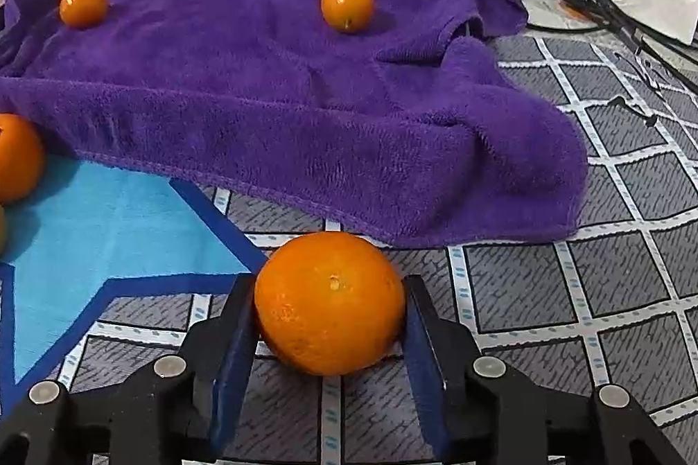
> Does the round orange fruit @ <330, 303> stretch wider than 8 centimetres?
nope
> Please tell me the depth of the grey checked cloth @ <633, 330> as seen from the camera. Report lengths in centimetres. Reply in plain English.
The grey checked cloth @ <633, 330> appears at a camera distance of 11.4 centimetres.
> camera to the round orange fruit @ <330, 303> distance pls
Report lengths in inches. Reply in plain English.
The distance from the camera to the round orange fruit @ <330, 303> is 3.8 inches.
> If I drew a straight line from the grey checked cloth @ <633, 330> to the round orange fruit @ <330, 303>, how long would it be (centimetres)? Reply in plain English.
The 3D distance between the grey checked cloth @ <633, 330> and the round orange fruit @ <330, 303> comes to 11.0 centimetres.
